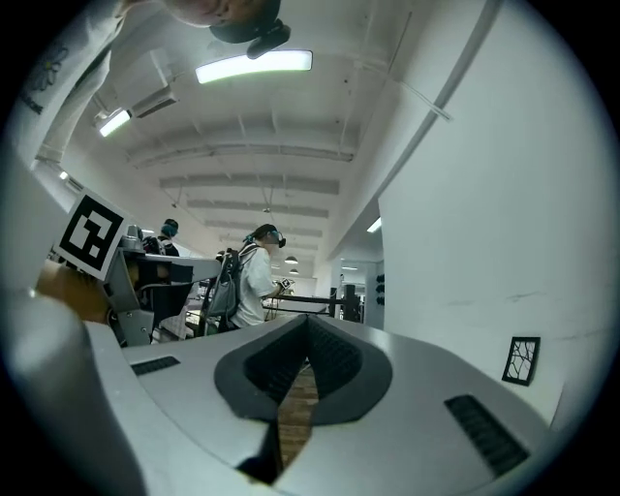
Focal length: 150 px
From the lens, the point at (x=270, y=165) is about two hundred ninety-two centimetres away.
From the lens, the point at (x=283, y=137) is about two hundred eleven centimetres away.
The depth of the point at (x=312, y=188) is three hundred forty-one centimetres.
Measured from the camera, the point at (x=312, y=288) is five hundred twenty-four centimetres away.
